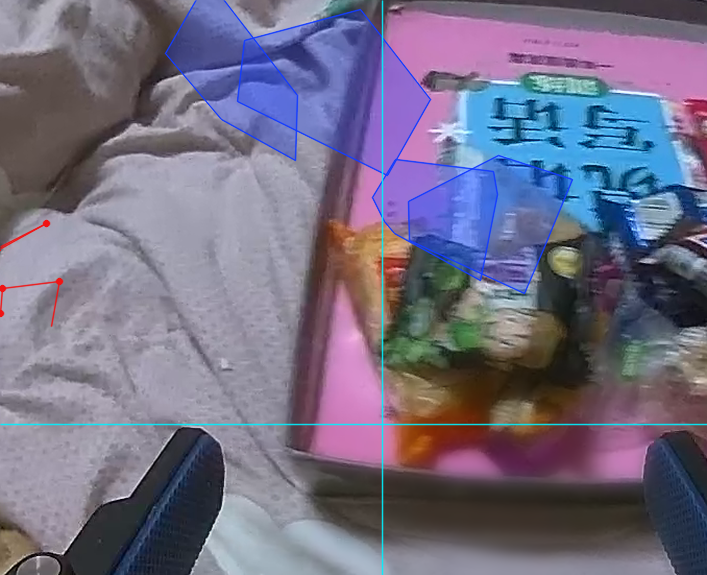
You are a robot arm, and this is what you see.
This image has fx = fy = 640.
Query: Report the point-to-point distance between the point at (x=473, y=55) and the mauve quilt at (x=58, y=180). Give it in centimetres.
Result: 24.6 centimeters
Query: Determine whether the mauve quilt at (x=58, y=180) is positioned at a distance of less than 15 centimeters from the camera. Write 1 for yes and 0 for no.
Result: 0
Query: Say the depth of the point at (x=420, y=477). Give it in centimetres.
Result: 19.2 centimeters
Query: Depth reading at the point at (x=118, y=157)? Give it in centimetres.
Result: 33.9 centimeters
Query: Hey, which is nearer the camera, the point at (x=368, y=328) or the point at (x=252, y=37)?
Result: The point at (x=368, y=328)
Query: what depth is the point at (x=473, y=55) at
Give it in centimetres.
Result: 34.7 centimeters
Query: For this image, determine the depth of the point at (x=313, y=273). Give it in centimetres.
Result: 23.8 centimeters
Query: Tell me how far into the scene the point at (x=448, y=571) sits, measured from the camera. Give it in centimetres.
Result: 19.9 centimeters
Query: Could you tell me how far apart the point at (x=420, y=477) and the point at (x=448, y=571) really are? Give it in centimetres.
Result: 3.9 centimeters
